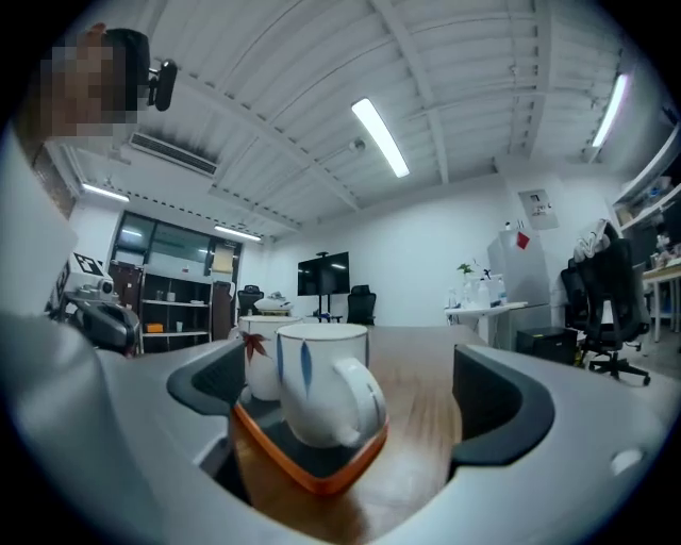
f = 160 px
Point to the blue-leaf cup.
(316, 382)
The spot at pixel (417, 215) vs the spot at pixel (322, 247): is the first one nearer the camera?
Yep.
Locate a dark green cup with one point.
Can't see any dark green cup.
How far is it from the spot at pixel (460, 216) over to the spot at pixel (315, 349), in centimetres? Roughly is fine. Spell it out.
Two hundred eighty-two centimetres.
